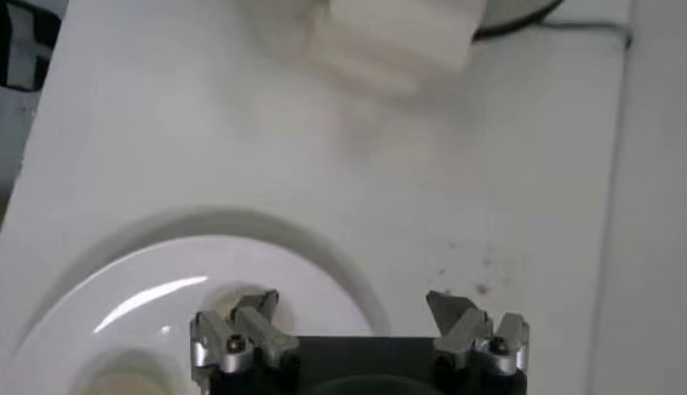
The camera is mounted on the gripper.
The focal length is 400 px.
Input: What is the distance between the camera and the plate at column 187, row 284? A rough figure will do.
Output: 0.34 metres
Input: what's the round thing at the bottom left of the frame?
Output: a white plate
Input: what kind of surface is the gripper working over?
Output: It's a plain white tabletop with a few small brownish marks on it.
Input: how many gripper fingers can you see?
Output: There are two gripper fingers in view.
